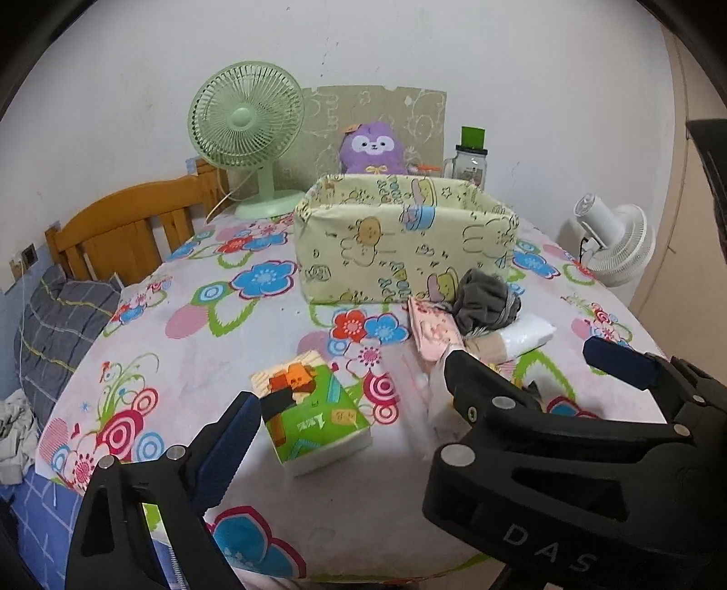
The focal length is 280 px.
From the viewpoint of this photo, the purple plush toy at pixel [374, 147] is 51.1 cm away.
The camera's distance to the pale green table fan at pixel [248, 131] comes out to 36.5 cm.
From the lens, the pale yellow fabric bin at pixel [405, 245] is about 22.4 cm away.
